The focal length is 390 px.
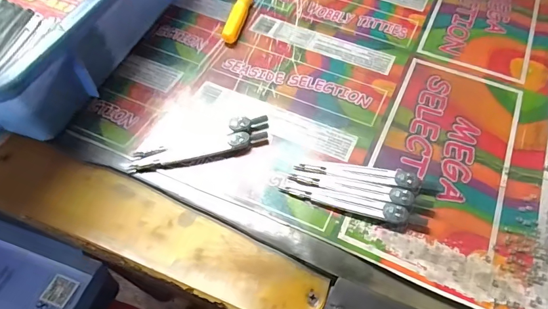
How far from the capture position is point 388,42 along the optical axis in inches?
16.06

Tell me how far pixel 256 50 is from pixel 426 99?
0.18 meters

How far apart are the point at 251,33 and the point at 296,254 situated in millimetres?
247

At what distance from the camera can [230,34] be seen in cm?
40.0

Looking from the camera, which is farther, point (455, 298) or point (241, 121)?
point (241, 121)

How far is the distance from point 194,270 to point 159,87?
0.18m

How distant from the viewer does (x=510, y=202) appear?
0.973 ft

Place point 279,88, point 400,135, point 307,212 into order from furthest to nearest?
point 279,88, point 400,135, point 307,212

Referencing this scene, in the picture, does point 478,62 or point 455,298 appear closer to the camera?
point 455,298

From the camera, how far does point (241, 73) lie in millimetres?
385

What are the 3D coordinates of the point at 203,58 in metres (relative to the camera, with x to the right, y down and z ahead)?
(-0.069, -0.095, 0.398)

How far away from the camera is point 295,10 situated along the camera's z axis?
43.8cm

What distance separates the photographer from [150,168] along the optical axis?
31.9cm

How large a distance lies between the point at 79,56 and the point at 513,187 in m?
0.36

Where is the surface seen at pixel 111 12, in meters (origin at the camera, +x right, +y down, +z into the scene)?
(-0.134, -0.117, 0.339)

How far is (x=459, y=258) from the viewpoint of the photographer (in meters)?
0.27

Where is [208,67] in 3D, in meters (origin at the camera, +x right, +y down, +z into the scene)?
(-0.063, -0.085, 0.392)

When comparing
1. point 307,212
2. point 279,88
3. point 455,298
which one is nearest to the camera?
point 455,298

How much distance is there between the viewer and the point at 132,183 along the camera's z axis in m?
0.32

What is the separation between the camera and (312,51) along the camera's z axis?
0.40 m

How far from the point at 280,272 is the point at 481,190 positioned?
174 millimetres

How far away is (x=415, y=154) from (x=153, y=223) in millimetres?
217

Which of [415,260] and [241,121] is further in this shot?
[241,121]
